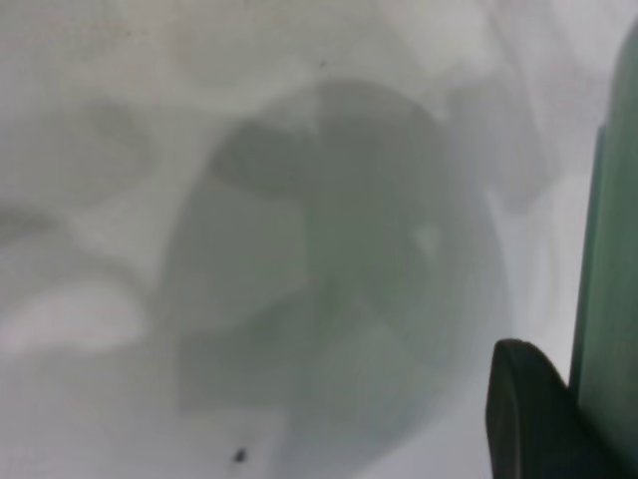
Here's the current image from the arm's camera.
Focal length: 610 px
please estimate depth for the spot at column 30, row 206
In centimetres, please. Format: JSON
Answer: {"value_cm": 17.5}
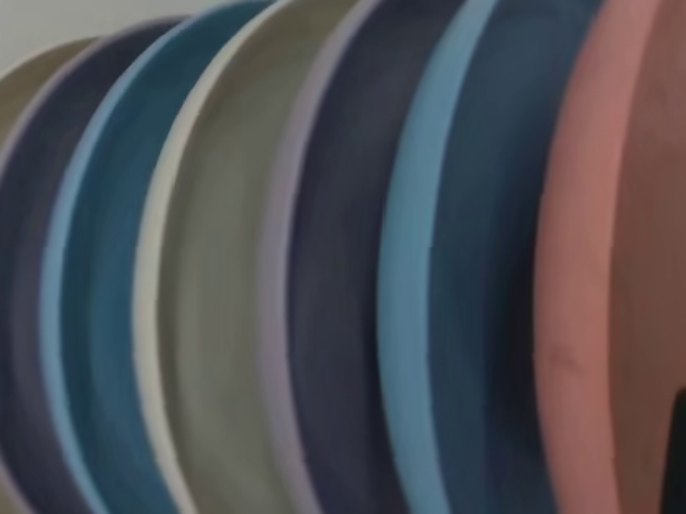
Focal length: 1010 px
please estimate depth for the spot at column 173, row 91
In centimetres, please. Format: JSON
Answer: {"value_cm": 29.8}
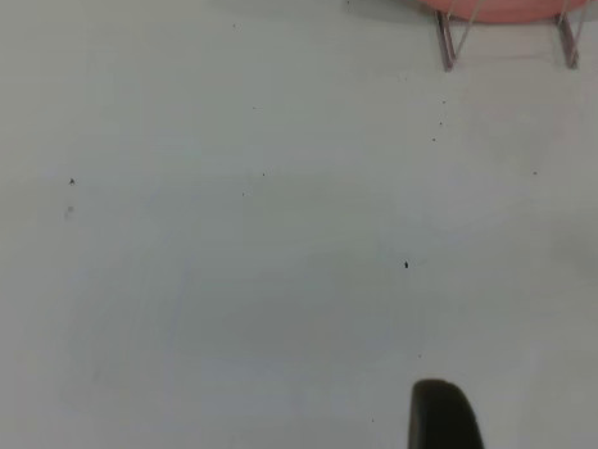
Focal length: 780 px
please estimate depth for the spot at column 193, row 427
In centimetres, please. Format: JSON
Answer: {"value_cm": 42.5}
